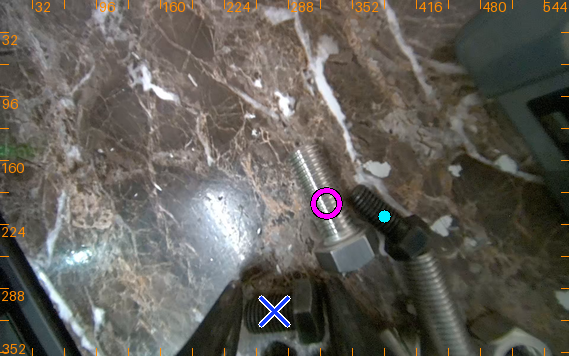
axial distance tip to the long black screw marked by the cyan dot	0.006 m
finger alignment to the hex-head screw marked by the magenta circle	right by 0.018 m / up by 0.040 m
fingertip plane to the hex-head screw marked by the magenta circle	0.008 m
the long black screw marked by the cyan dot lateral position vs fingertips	right by 0.043 m
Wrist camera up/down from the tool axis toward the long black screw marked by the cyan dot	up
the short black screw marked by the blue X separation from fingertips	0.009 m
